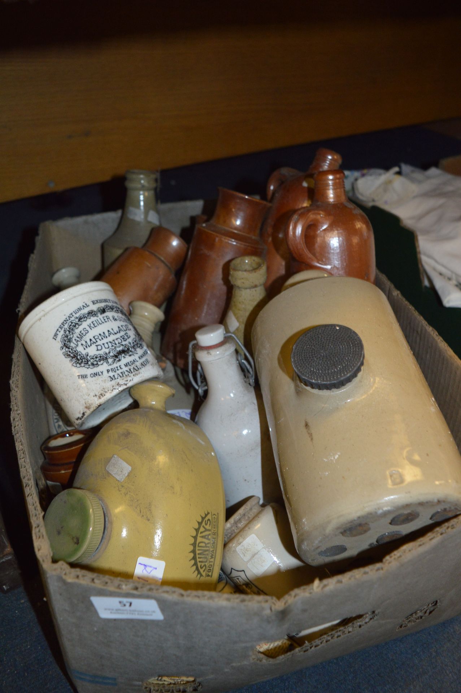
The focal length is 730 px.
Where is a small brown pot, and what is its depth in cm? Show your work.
Position in the image: (147, 269)
Opposite edges: (117, 297), (182, 238)
Apparent size = sqrt((182 - 117)^2 + (297 - 238)^2) = 88 px
Real size ≈ 11.6 cm
Distance = focal length * real size / apparent size = 730 * 11.6 / 88 = 96.2 cm
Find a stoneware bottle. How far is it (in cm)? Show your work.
Position in the image: (145, 499)
Opposite edges: (134, 578), (159, 382)
Apparent size = sqrt((159 - 134)^2 + (578 - 382)^2) = 198 px
Real size ≈ 17.9 cm
Distance = focal length * real size / apparent size = 730 * 17.9 / 198 = 66.0 cm
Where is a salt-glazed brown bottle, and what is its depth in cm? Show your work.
Position in the image: (213, 269)
Opposite edges: (170, 360), (247, 196)
Apparent size = sqrt((247 - 170)^2 + (360 - 196)^2) = 181 px
Real size ≈ 23.0 cm
Distance = focal length * real size / apparent size = 730 * 23.0 / 181 = 92.8 cm
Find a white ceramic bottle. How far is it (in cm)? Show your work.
Position in the image: (235, 421)
Opposite edges: (208, 326), (260, 497)
Apparent size = sqrt((260 - 208)^2 + (497 - 326)^2) = 179 px
Real size ≈ 19.1 cm
Distance = focal length * real size / apparent size = 730 * 19.1 / 179 = 77.9 cm
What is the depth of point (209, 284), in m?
0.918
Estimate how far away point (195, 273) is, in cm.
92.9
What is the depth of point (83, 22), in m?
1.099
